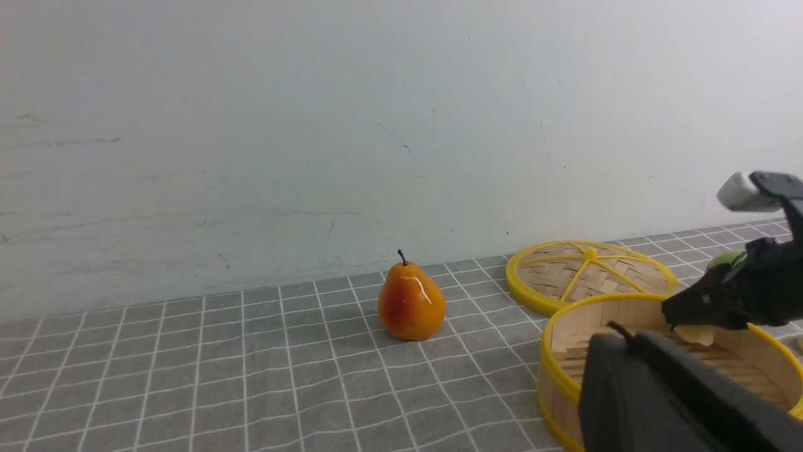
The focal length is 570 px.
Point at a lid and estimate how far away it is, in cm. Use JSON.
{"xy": [590, 276], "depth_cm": 74.1}
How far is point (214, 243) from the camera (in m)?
0.718
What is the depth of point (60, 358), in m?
0.627
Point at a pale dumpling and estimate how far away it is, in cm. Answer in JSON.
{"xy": [693, 334], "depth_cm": 48.2}
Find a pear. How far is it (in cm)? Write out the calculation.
Location: (411, 305)
Endpoints: (397, 338), (425, 274)
Apparent size = √((425 - 397)² + (338 - 274)²) = 70 px
Real size ≈ 7.8 cm
Depth = focal length · real size / apparent size = 570 · 7.8 / 70 = 63.5 cm
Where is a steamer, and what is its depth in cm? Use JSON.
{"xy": [557, 401], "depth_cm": 47.6}
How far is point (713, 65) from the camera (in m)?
0.813
